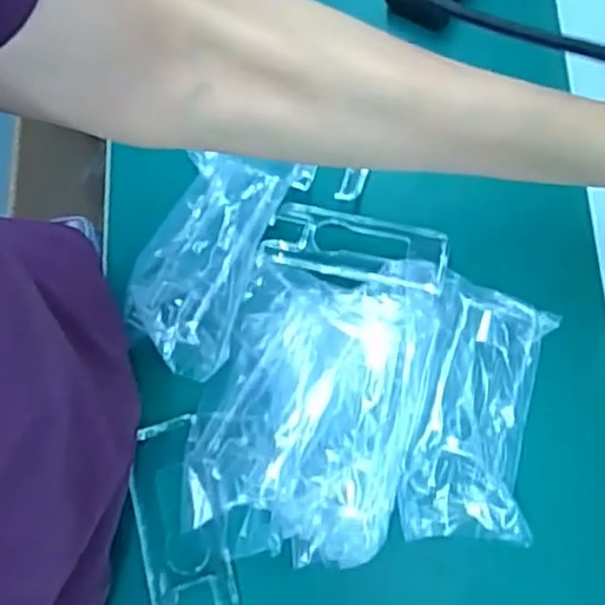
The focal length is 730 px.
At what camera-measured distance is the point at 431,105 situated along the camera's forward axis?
0.939ft

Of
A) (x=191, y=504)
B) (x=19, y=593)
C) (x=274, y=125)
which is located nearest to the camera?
(x=19, y=593)

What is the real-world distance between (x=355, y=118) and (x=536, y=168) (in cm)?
7.8

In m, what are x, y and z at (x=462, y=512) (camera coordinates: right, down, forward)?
(0.094, 0.119, 0.431)

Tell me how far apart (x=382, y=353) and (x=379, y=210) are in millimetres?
85

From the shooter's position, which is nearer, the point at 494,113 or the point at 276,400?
the point at 494,113

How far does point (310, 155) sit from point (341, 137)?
0.061 ft

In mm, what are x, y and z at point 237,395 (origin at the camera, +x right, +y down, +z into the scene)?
(-33, 50, 433)

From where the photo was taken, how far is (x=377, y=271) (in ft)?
1.38

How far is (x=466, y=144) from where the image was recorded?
291 mm

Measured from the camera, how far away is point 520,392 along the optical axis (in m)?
0.42

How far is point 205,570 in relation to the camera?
42.9cm

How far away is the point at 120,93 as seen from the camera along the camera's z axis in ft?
0.91

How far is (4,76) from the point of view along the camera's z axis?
0.791 ft

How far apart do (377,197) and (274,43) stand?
0.17 meters

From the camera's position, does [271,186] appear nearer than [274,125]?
No

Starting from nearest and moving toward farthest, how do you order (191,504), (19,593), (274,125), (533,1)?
(19,593), (274,125), (191,504), (533,1)

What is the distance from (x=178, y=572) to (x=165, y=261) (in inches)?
6.71

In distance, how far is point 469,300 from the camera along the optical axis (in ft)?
1.37

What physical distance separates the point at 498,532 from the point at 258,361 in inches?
6.59

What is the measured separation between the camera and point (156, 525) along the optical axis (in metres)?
0.43

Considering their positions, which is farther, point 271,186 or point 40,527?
point 271,186

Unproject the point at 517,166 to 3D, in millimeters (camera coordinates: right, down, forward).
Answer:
(91, -57, 296)
